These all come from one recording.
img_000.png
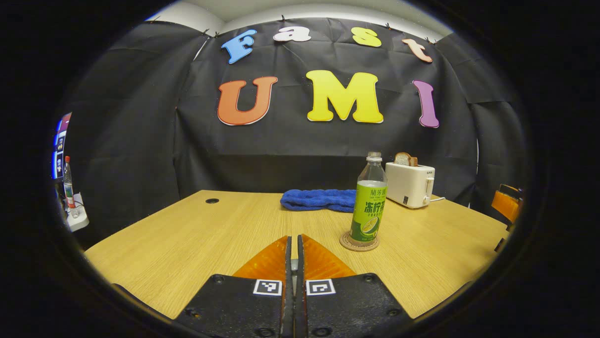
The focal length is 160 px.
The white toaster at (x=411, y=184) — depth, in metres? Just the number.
0.415
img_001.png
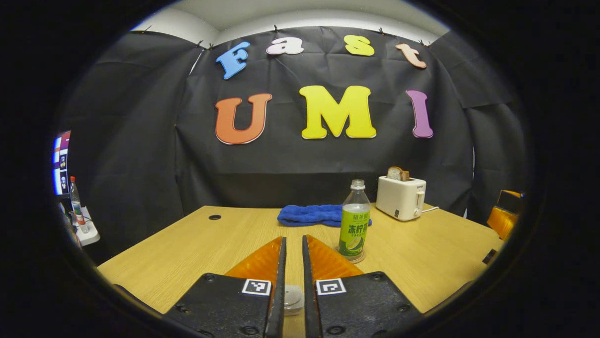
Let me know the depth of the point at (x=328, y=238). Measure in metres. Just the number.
0.415
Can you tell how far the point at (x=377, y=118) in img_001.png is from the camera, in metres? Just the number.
0.632
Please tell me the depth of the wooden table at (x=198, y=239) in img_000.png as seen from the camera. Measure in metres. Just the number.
0.262
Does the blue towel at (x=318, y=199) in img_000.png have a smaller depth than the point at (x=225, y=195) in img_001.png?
yes
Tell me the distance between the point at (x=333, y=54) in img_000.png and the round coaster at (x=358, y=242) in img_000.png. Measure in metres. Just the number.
0.899
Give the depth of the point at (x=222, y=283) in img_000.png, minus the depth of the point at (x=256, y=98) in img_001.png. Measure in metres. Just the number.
-0.653
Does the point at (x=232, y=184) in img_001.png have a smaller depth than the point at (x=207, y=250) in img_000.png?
no
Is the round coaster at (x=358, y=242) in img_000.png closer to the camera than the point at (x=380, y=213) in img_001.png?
yes
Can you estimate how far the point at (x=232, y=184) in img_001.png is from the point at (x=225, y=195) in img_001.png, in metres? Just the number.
0.083
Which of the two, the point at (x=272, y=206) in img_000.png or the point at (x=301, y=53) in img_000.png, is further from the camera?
point at (x=301, y=53) in img_000.png
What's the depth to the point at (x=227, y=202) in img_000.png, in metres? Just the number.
0.529
